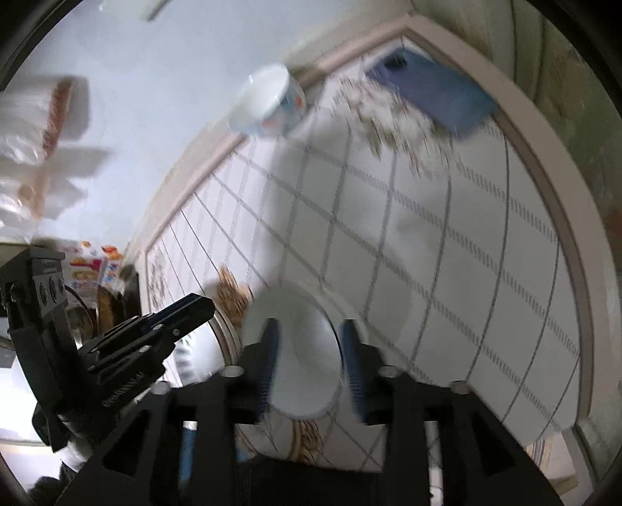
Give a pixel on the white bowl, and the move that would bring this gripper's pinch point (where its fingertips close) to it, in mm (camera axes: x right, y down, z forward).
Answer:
(299, 358), offset (-9, 29, 31)

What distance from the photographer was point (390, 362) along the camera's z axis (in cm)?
20.5

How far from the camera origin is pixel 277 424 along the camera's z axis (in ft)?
0.923

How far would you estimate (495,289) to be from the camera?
154mm

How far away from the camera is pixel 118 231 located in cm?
53.5

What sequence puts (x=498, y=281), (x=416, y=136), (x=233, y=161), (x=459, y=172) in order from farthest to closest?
(x=233, y=161), (x=416, y=136), (x=459, y=172), (x=498, y=281)

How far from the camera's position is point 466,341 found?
16.6cm

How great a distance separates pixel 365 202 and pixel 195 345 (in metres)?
0.347

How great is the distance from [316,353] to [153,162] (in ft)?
1.548

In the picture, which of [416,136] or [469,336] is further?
[416,136]

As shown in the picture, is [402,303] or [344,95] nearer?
[402,303]

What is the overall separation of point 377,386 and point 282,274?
226 mm

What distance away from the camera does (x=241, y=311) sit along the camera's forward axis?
328 millimetres

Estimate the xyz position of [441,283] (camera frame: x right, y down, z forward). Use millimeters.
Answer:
(111, 16, 183)

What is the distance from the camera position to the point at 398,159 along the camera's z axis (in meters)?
0.209

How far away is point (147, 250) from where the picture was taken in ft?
2.004

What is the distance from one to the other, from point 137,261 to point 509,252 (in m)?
0.928

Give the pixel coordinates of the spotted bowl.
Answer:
(268, 105)

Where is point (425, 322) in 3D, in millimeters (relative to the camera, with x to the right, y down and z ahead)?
(99, 51, 189)
